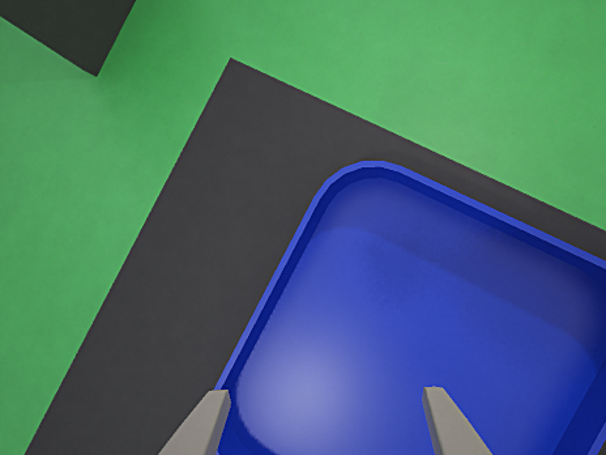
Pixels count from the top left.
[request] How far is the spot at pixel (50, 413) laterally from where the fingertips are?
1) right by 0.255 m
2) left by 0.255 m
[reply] 2
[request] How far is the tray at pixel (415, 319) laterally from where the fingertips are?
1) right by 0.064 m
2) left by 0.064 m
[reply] 1
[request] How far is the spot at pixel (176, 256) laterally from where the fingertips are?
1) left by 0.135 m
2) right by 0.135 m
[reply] 1
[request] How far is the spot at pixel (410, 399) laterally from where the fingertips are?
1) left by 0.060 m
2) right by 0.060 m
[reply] 2
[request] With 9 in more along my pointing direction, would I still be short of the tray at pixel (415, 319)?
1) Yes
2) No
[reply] 2
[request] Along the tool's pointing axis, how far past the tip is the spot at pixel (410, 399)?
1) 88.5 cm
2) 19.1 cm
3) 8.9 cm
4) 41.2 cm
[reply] 3
